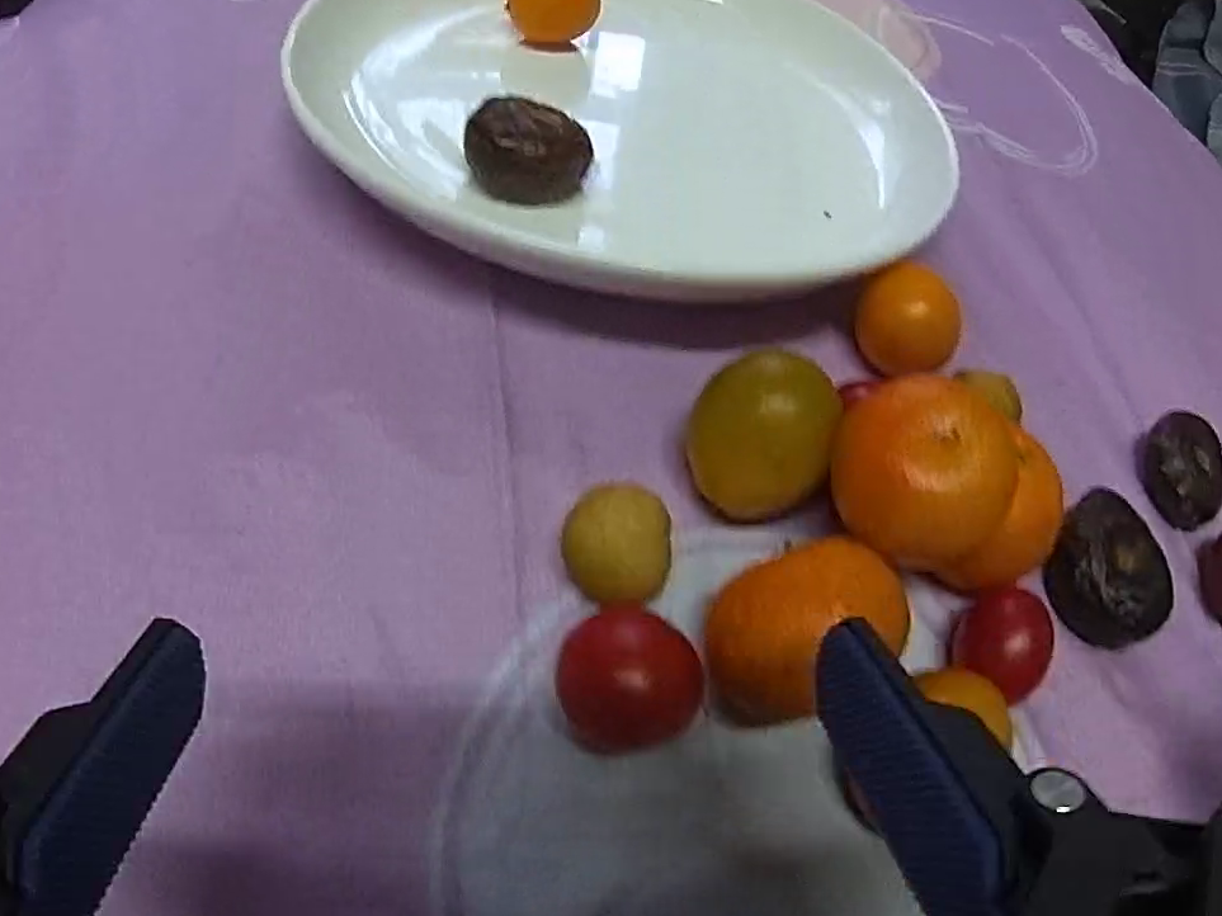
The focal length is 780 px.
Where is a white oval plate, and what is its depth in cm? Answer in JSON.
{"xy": [769, 155], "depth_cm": 27.8}
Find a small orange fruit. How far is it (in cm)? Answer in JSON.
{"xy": [910, 316], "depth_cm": 20.7}
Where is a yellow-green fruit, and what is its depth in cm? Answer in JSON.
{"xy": [614, 533], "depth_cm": 16.6}
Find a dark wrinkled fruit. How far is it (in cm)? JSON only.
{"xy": [1107, 579], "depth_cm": 16.6}
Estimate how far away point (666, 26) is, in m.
0.33
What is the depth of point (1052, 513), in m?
0.16
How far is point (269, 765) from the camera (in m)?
0.15
